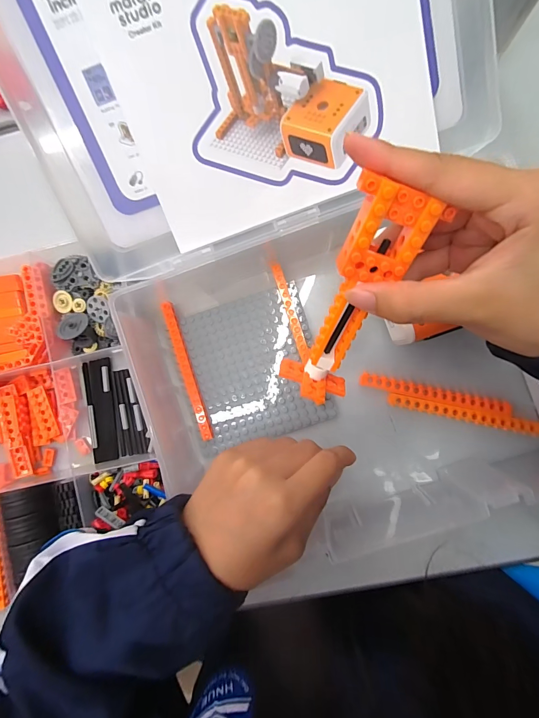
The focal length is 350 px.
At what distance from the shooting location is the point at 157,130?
0.231 m

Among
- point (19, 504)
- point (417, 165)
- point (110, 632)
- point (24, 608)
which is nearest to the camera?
point (417, 165)

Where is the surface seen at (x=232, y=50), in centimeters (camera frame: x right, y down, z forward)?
(-2.3, -19.4, 22.0)

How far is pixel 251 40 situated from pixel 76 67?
0.111 meters

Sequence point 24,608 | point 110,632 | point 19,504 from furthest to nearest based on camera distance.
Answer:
point 19,504 → point 24,608 → point 110,632

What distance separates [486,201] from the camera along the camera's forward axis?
5.87 inches

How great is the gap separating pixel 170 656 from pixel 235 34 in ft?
1.239

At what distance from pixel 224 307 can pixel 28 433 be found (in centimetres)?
20.9

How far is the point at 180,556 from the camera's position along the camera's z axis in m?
0.205

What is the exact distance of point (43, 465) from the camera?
1.047 ft

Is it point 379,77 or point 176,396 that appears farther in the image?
point 176,396

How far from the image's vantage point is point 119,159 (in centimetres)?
23.7

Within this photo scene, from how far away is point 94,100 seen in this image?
22.5cm

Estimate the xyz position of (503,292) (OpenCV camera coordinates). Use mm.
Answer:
(107, -30, 159)

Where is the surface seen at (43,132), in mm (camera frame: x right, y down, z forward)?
(-149, -149, 230)

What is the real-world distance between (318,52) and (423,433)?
0.291 meters

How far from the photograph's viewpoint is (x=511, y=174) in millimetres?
144

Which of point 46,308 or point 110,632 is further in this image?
point 46,308

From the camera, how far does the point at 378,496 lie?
0.300 meters

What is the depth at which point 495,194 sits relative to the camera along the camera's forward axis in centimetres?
14.7

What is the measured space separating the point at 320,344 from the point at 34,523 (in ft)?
0.921

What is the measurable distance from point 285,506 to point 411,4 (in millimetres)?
316

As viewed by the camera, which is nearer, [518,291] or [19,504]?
[518,291]
